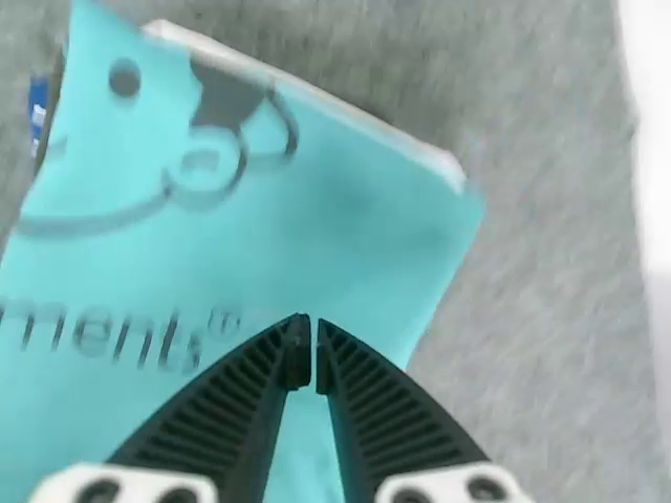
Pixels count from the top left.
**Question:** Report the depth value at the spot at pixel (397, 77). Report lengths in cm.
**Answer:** The depth of the spot at pixel (397, 77) is 26.2 centimetres.

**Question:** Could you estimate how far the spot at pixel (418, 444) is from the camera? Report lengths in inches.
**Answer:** The spot at pixel (418, 444) has a depth from the camera of 3.3 inches.

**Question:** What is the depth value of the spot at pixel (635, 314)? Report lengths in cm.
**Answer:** Along the camera's viewing axis, the spot at pixel (635, 314) is 32.3 centimetres out.

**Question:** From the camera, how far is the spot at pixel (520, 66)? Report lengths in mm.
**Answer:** From the viewpoint of this photo, the spot at pixel (520, 66) is 285 millimetres away.

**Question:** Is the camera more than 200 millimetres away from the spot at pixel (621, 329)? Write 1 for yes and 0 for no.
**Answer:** 1

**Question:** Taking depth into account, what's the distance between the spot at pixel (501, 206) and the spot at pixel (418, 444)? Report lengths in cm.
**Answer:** The segment joining the spot at pixel (501, 206) and the spot at pixel (418, 444) has a length of 22.8 centimetres.

